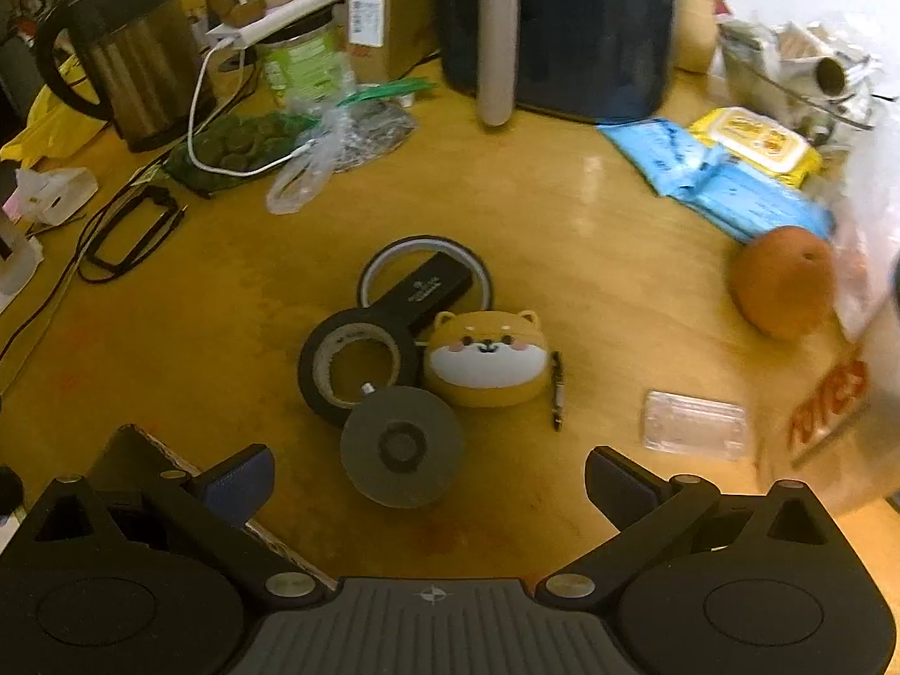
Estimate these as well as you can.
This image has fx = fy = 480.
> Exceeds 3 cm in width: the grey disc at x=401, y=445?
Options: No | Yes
Yes
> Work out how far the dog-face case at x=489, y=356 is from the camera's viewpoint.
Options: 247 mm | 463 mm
247 mm
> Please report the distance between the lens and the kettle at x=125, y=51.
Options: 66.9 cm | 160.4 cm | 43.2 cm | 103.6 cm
43.2 cm
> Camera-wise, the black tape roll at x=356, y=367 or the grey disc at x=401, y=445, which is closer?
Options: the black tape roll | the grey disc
the grey disc
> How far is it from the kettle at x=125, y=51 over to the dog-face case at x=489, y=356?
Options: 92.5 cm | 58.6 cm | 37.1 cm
58.6 cm
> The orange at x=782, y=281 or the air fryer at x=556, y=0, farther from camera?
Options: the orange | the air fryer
the air fryer
